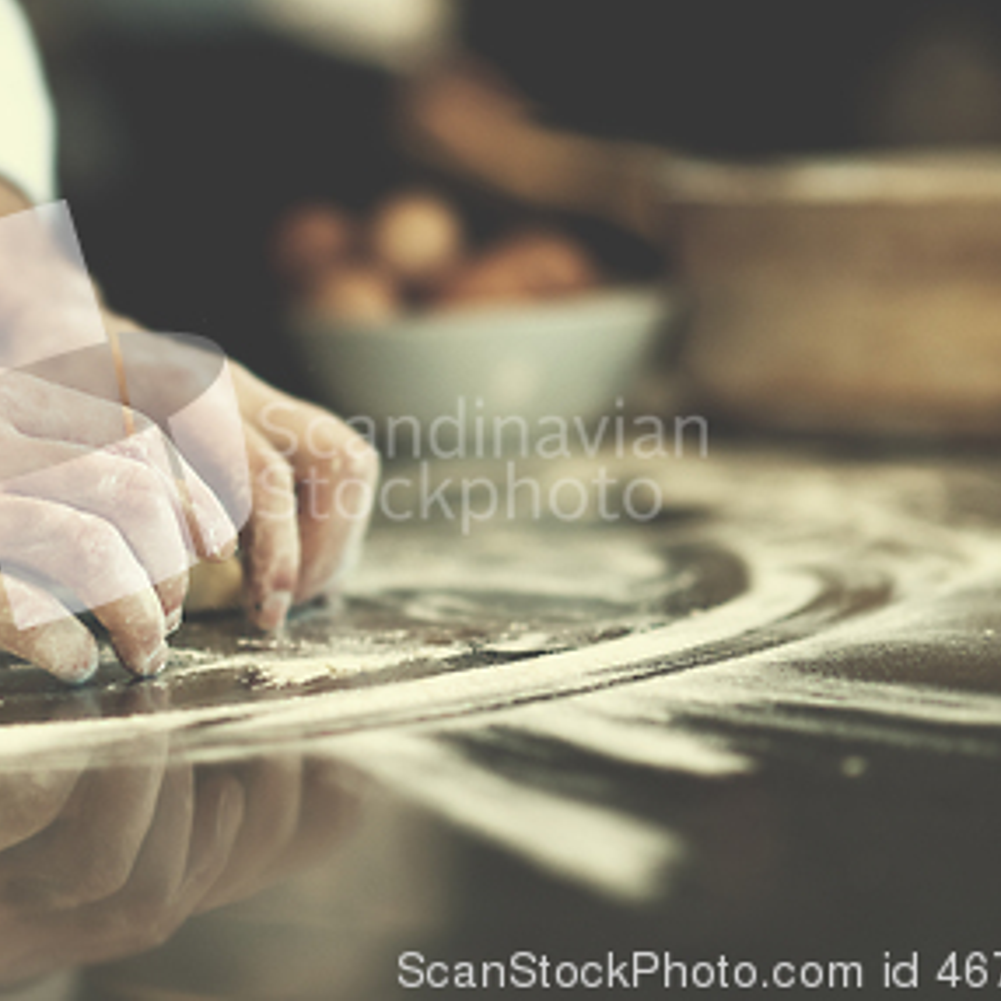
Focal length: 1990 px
Give the depth of the white bowl at 488,358 relative to the camera. (Unit: inches) A rough figure will do. 39 inches
Along whichever side is longest, how long is the white bowl at 488,358? (Unit: inches) A rough figure will do. 7 inches
